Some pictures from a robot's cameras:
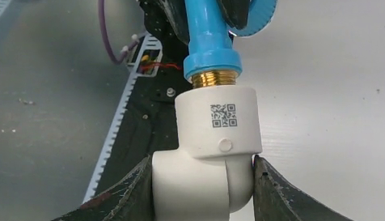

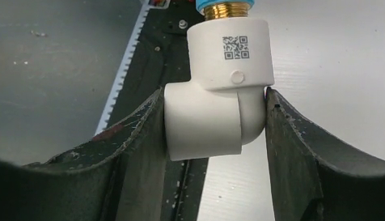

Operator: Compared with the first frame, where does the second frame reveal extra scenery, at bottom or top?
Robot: bottom
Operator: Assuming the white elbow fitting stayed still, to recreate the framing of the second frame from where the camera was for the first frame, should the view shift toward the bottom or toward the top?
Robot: toward the bottom
